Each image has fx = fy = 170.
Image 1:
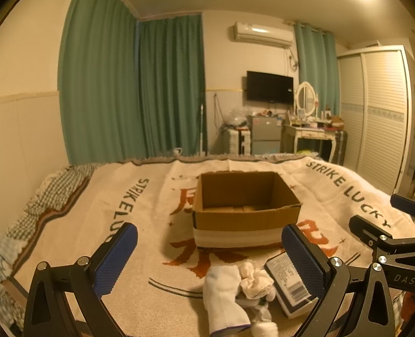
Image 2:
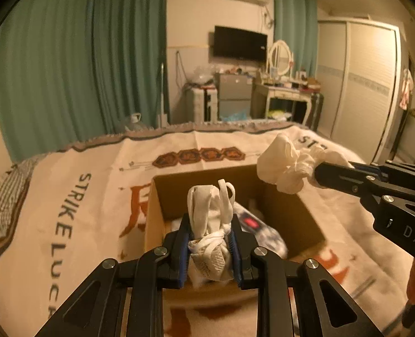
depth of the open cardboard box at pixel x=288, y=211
24.9 cm

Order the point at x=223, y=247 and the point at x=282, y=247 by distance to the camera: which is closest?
the point at x=223, y=247

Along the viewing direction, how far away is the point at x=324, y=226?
28.9 cm

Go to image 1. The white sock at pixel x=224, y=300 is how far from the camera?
18.8 cm

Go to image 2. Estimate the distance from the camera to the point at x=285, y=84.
183.1 cm

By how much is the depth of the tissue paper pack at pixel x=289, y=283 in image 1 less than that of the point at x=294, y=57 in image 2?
164.9 cm

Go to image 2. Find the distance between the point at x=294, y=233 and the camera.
22.9 cm

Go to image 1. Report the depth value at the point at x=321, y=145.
222.9 cm

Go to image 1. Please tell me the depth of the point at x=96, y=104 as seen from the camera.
113.8 cm

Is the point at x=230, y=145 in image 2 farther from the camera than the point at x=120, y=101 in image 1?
no

